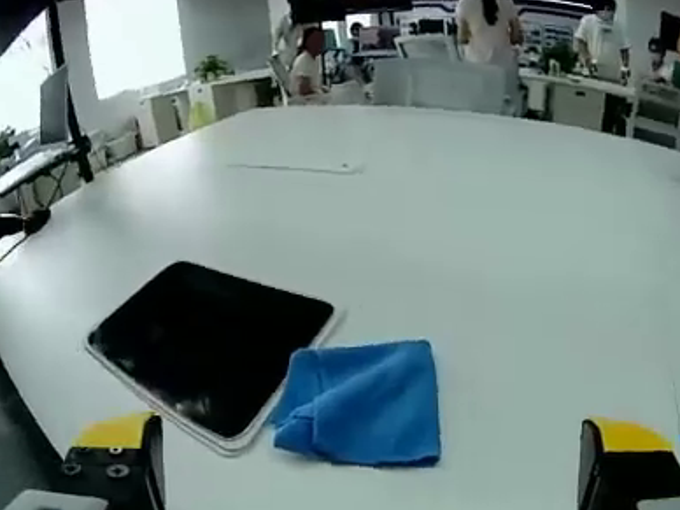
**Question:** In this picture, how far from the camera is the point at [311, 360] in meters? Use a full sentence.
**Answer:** From the viewpoint of this photo, the point at [311, 360] is 0.27 metres away.

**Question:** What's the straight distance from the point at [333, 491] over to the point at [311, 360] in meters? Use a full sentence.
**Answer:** The point at [333, 491] and the point at [311, 360] sit about 0.10 metres from each other.

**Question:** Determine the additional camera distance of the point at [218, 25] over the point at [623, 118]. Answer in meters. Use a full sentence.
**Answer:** The additional distance from the camera to the point at [218, 25], beyond the point at [623, 118], is 2.70 metres.

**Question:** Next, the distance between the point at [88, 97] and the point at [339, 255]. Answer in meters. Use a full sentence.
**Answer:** The point at [88, 97] and the point at [339, 255] sit about 5.16 metres from each other.

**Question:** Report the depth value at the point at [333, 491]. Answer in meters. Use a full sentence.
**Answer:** The point at [333, 491] lies at roughly 0.19 metres from the camera.

